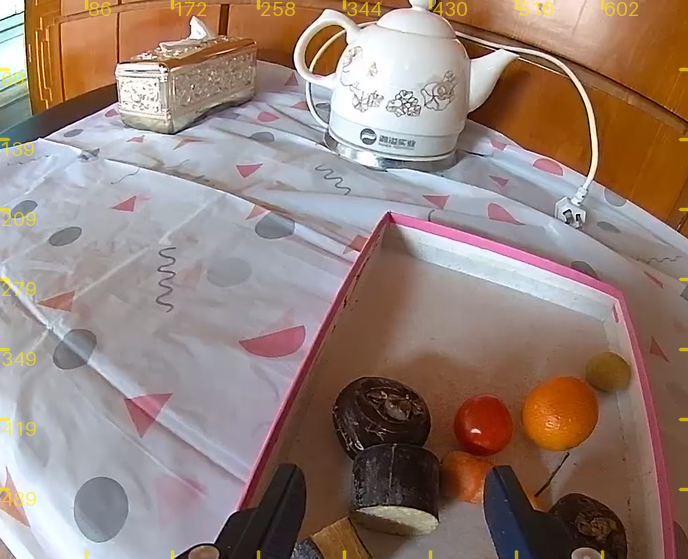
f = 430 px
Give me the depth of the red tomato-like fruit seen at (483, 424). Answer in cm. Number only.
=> 17.8
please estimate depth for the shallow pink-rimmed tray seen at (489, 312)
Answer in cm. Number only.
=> 27.1
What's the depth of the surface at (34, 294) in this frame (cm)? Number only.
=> 24.7
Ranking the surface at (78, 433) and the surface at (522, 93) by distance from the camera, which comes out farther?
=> surface at (522, 93)
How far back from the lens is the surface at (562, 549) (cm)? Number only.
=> 6.3
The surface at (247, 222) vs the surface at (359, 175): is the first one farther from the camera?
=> nope
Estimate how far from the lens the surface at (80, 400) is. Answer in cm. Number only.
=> 19.0
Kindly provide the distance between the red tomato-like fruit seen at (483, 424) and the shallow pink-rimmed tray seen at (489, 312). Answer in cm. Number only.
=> 10.8
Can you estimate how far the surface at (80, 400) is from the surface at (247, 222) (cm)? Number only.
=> 18.4
